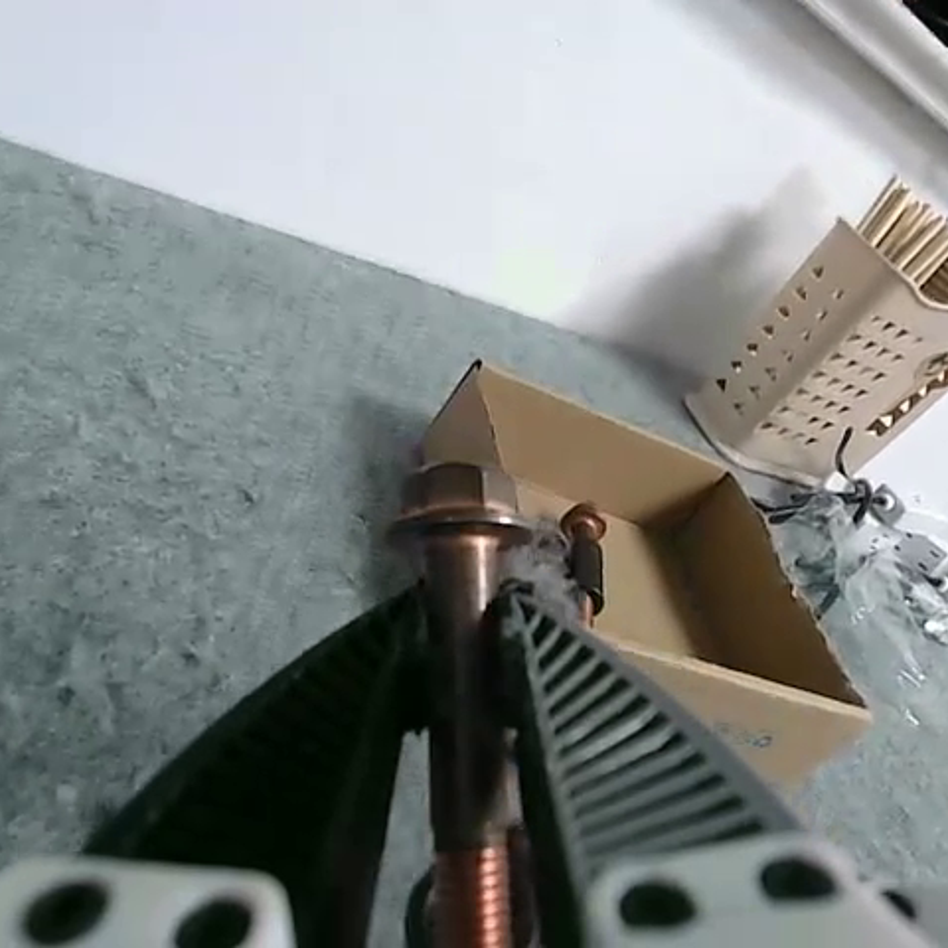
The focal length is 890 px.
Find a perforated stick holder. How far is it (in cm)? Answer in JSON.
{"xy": [850, 350], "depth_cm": 57.3}
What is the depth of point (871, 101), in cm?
58.5
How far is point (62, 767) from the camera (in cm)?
20.7
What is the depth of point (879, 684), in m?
0.472
